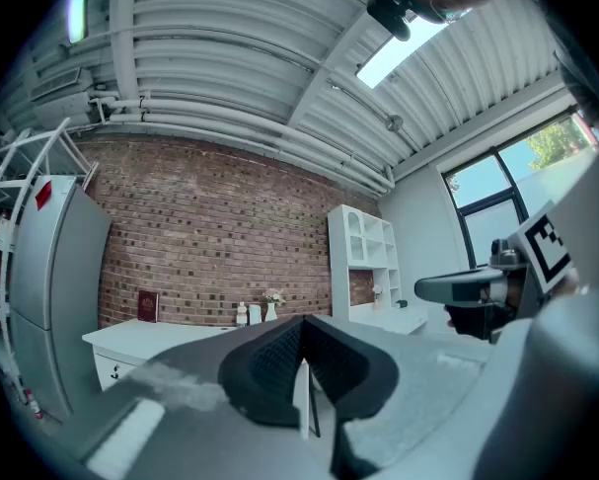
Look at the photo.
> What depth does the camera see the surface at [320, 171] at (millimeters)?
approximately 1884 millimeters
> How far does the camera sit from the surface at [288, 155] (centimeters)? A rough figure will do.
approximately 157 centimeters
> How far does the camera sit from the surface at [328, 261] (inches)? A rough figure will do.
approximately 63 inches
